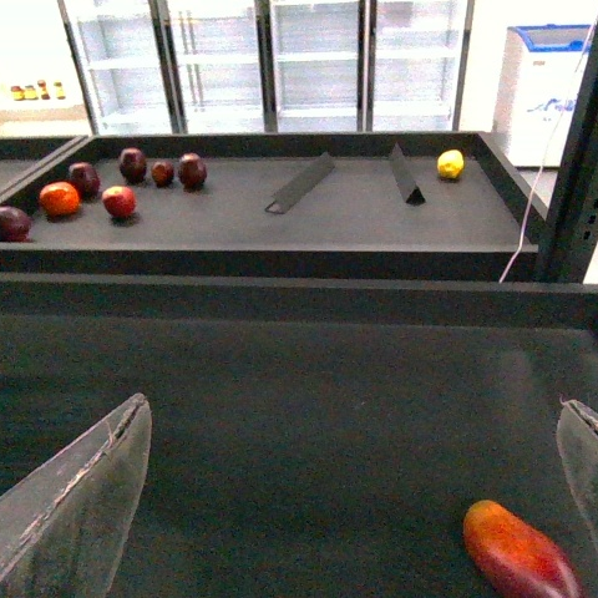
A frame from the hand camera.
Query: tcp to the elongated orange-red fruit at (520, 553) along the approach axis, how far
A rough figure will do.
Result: about 20 cm
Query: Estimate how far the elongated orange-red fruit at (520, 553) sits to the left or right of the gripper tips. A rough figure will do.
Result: right 18 cm
